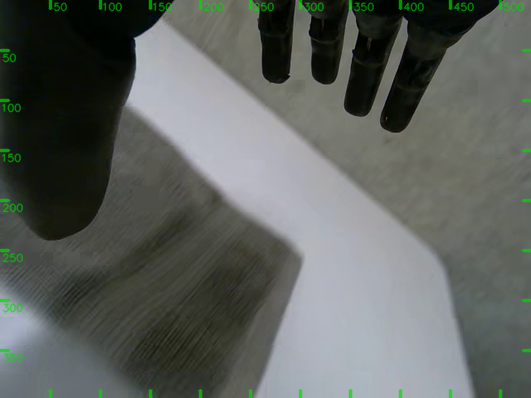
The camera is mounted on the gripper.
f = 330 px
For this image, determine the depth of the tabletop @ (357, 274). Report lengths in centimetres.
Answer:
47.7 centimetres
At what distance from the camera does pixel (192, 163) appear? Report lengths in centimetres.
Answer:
42.8 centimetres
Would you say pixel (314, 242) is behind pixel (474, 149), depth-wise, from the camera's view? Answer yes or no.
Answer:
no
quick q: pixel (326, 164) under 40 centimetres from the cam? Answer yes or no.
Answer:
no
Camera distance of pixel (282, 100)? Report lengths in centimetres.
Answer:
65.4 centimetres
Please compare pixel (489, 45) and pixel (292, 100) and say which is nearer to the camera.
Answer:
pixel (489, 45)
